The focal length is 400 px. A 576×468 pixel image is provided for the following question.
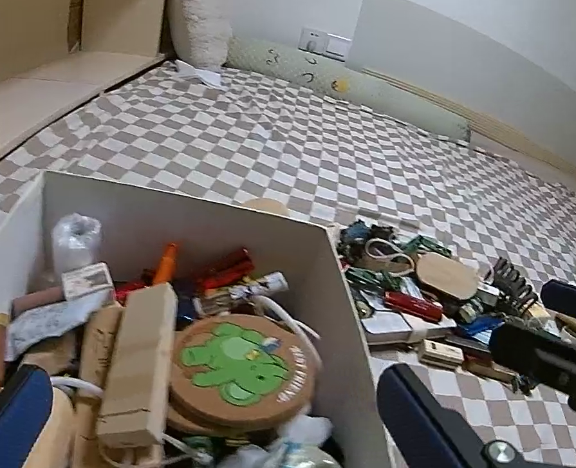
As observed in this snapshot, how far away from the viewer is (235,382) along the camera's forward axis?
0.227 meters

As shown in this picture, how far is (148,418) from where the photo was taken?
0.584ft

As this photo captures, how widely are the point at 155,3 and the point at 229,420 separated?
106.1cm

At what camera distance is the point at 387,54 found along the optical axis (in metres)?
1.269

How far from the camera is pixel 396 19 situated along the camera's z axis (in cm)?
119.6

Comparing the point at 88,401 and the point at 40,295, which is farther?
the point at 40,295

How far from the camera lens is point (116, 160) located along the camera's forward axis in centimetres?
55.5

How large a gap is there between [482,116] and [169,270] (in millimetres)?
1416

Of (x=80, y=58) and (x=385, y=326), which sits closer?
(x=385, y=326)

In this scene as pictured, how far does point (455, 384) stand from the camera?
411mm

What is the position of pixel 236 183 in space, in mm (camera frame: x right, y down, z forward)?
(-81, -81, 626)

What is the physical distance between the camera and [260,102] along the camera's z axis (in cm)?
98.1

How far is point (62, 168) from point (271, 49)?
35.78 inches

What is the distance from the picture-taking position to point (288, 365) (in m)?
0.246

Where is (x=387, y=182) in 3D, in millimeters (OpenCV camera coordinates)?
(209, -107, 807)

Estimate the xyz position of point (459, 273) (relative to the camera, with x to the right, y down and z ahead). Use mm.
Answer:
(231, 49, 493)

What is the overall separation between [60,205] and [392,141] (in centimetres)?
90.7

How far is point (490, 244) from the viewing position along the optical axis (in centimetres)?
72.9

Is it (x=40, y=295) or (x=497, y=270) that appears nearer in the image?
(x=40, y=295)

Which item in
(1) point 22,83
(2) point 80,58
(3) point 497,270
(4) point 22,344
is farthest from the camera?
(2) point 80,58

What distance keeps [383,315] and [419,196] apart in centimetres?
43.0

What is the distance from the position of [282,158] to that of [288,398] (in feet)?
1.907

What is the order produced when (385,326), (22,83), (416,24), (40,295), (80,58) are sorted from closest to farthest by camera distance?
(40,295) → (385,326) → (22,83) → (80,58) → (416,24)
